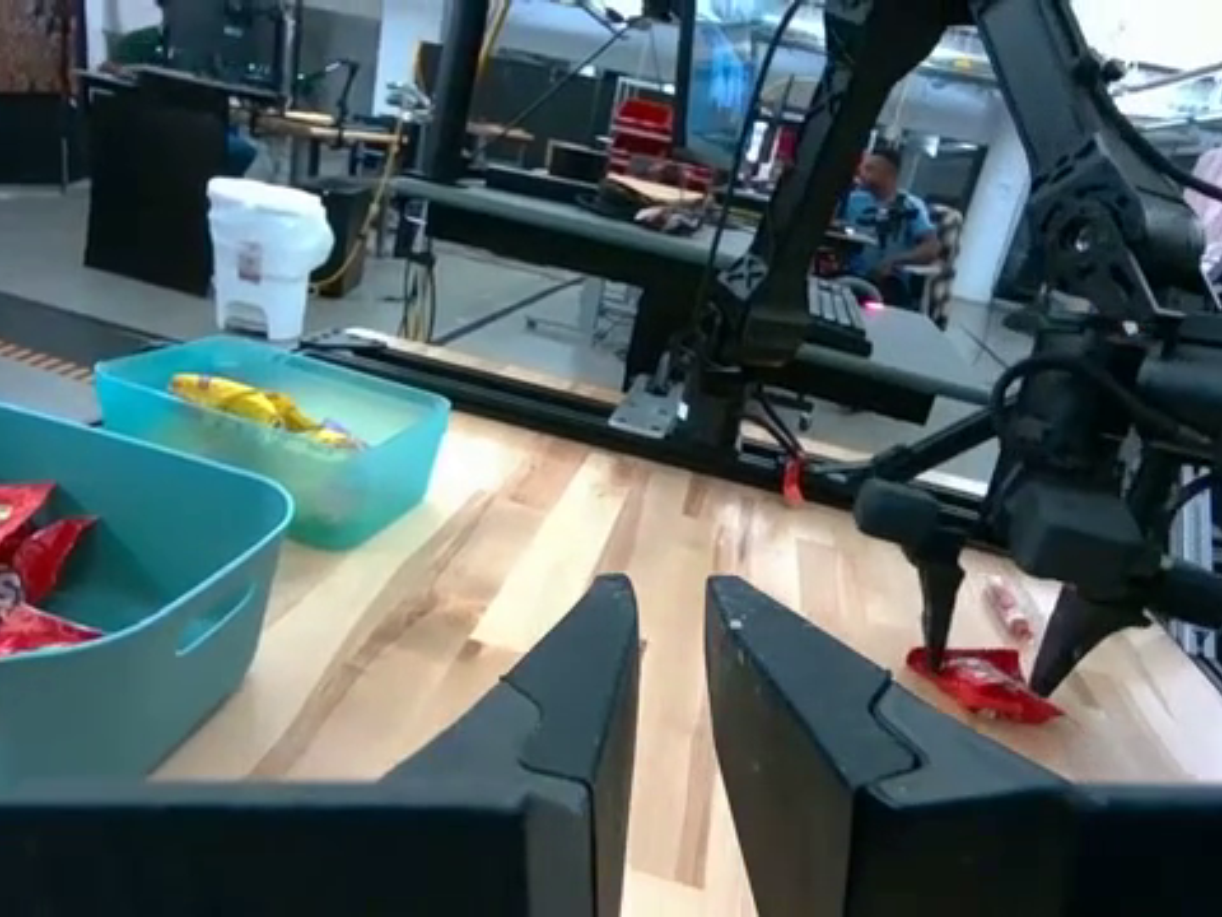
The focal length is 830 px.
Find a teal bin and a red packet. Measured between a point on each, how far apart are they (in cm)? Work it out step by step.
Teal bin: pixel (355, 487), depth ≈ 46.1 cm
Red packet: pixel (978, 678), depth ≈ 46.4 cm
Offset across the image ≈ 36.7 cm
Depth offset = 46.4 - 46.1 = 0.3 cm
Total distance = sqrt(offset across the image^2 + depth offset^2) = sqrt(36.7^2 + 0.3^2) = 36.7 cm
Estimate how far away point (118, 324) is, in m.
3.408
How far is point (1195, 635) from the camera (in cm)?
57.3
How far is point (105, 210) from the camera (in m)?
3.902
